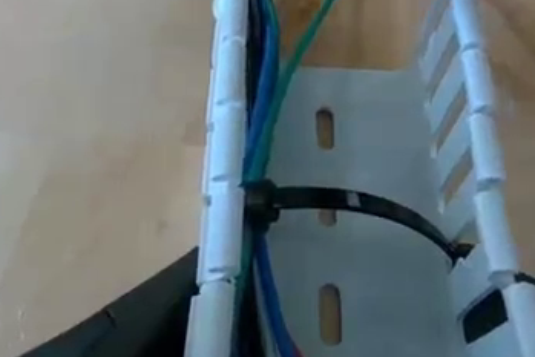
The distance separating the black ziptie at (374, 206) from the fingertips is 1.6 cm.
